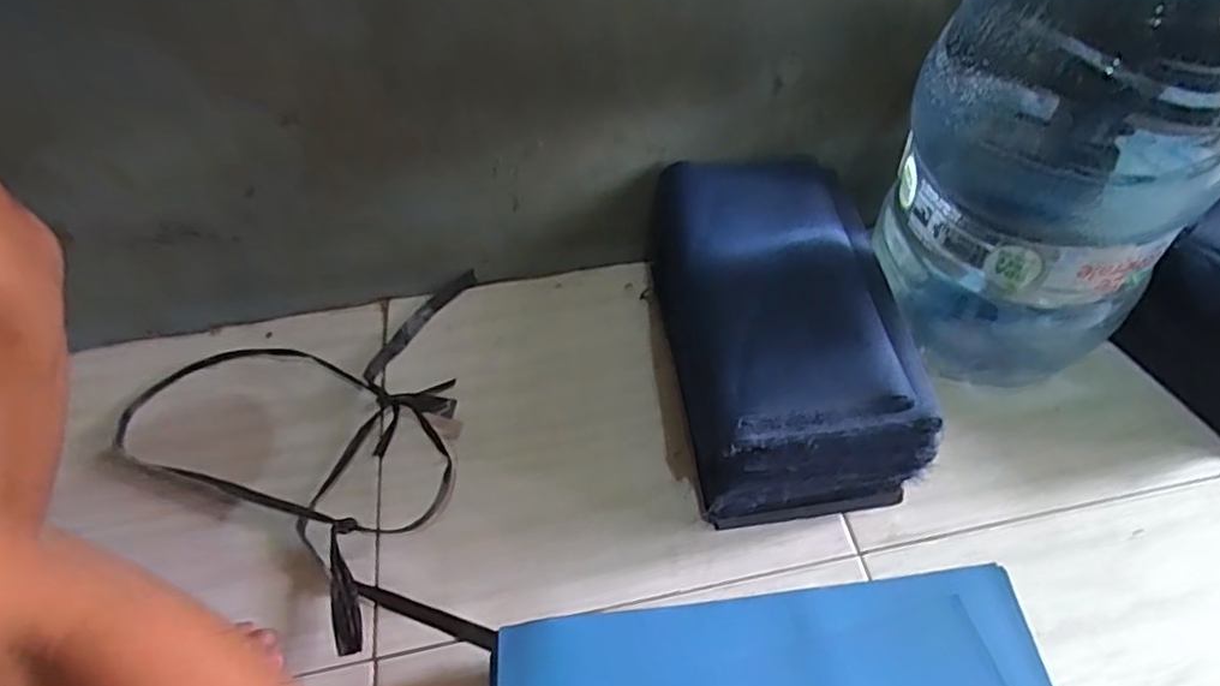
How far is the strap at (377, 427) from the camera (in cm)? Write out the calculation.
Edge pixels: (471, 270), (471, 645)
Actual span ≈ 33.7 cm
Apparent span = 645 - 270 = 375 px
Focal length ≈ 690 px
Depth = focal length · actual span / apparent span = 690 · 33.7 / 375 = 62.0 cm
